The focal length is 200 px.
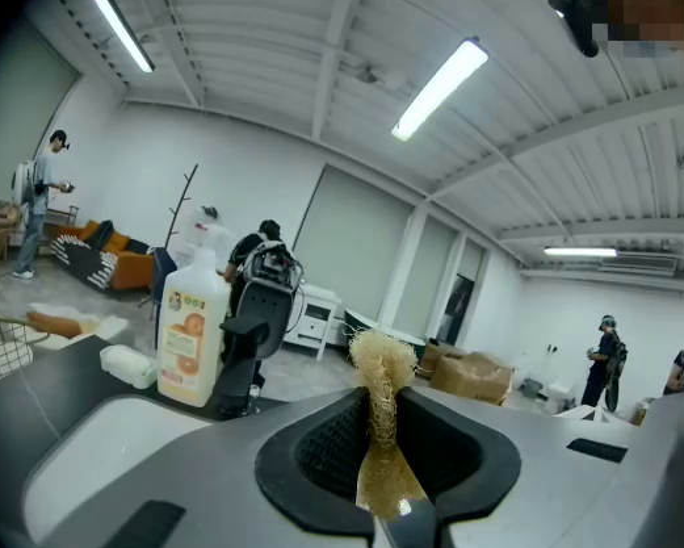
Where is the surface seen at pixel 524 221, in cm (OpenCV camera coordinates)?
(301.1, -97.5, 247.5)

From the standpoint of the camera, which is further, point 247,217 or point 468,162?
point 247,217

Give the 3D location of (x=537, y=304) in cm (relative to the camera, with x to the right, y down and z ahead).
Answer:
(419.5, 59.2, 302.7)

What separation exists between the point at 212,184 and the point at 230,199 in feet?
1.176

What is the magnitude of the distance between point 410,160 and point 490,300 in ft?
10.110

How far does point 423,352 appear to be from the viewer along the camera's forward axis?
2429 mm

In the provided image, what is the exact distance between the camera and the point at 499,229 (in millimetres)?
3104

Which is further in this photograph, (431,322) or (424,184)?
(431,322)

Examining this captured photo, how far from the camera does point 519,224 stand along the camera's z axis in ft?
8.605

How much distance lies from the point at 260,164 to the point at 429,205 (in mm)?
2735

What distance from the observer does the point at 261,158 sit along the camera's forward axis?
267.2 cm

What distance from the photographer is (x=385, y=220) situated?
312.8 centimetres

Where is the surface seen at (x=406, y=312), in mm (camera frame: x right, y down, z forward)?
(1080, 645, 3197)

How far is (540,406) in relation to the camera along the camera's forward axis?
75.75 inches

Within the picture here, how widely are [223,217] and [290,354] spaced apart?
199.6 centimetres

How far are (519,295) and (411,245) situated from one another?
3.118 m

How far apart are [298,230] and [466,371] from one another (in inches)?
112.70

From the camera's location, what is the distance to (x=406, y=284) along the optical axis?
318.6 cm

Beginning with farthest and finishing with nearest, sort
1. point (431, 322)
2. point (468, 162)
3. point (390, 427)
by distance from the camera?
point (431, 322)
point (468, 162)
point (390, 427)

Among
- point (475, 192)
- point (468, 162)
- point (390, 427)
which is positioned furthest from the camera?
point (475, 192)

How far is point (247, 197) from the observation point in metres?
2.649

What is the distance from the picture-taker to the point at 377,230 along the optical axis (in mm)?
3104

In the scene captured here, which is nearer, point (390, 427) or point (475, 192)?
point (390, 427)
